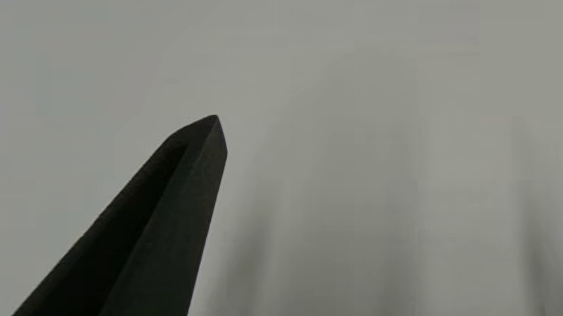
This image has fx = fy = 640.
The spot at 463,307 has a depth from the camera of 0.213 m.
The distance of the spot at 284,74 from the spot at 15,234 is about 0.135 m.
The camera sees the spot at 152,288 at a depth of 0.091 m.
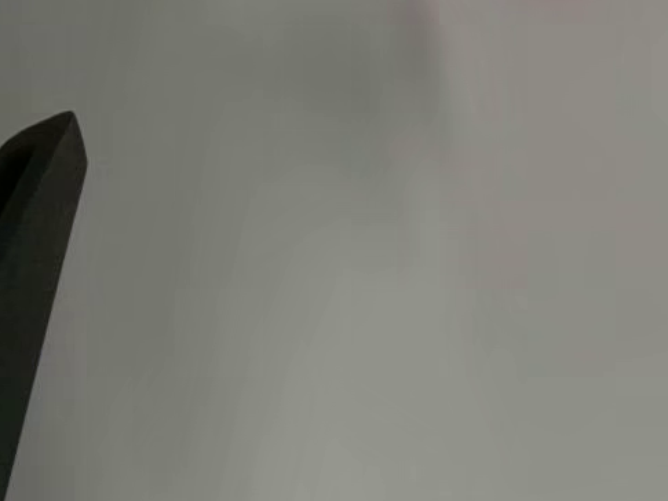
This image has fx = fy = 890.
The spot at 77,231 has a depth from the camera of 0.260 m.
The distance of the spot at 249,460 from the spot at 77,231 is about 0.082 m.
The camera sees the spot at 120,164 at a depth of 0.264 m.
